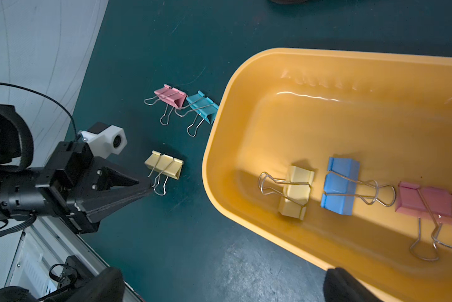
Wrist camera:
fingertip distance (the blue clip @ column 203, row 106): 26.7 cm
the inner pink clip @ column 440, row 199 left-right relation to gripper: right
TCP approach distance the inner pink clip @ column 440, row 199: 8.7 cm
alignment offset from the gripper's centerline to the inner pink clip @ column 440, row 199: right 19.0 cm, then down 2.1 cm
